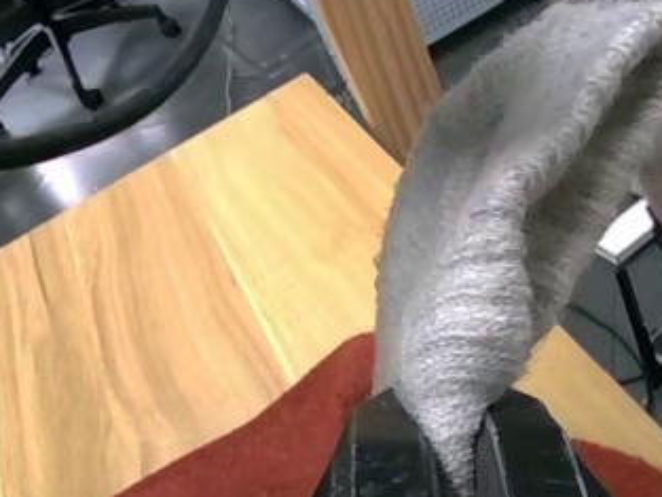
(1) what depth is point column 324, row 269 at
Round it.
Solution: 40 cm
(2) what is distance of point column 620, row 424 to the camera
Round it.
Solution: 27 cm
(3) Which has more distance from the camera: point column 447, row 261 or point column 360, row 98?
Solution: point column 360, row 98
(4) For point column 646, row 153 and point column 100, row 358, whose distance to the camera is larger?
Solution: point column 100, row 358
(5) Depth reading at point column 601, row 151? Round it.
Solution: 10 cm
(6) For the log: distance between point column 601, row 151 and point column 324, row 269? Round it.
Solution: 31 cm
